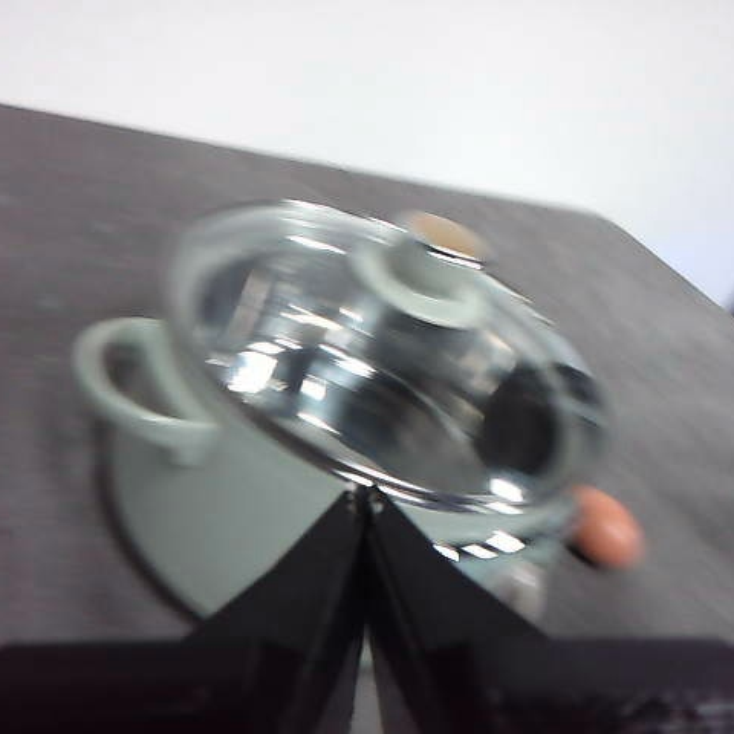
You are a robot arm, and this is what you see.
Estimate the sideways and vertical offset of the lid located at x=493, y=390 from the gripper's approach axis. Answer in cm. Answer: It's 8.1 cm to the right and 9.3 cm down in the gripper's frame.
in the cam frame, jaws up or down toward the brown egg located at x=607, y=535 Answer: Down from the camera's view.
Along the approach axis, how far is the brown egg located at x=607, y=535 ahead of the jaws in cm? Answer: 28.9 cm in the pointing direction.
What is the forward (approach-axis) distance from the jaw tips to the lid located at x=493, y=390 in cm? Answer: Around 28.6 cm to go.
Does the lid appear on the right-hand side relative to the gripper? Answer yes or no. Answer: Yes.
